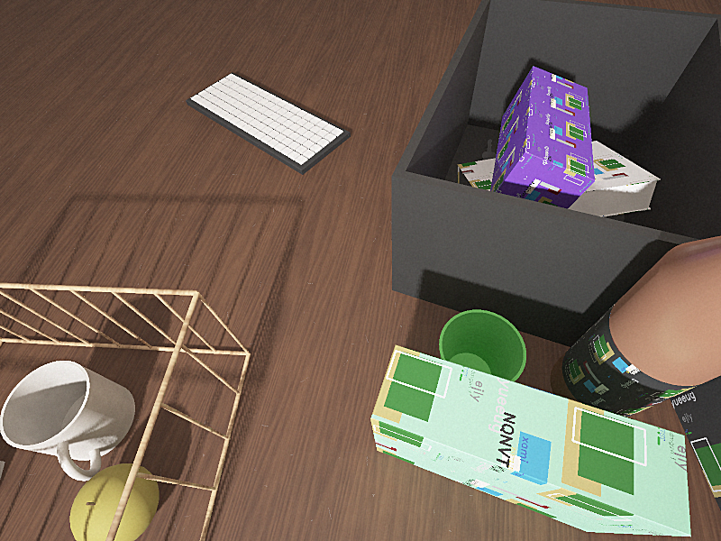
The camera depth at the keyboard near <269, 122> is 0.76 meters.
The camera depth at the box near <533, 447> is 0.29 meters.
The camera depth at the mug near <58, 406> is 0.48 meters.
The camera depth at pixel <238, 410> is 0.48 meters.
The camera depth at the cup near <484, 343> is 0.47 meters.
The camera depth at pixel <643, 80> is 0.57 meters.
Looking at pixel <716, 178> and pixel <619, 232>, the one further back is pixel <716, 178>.
In camera coordinates, pixel <570, 373> has a depth of 0.42 meters.
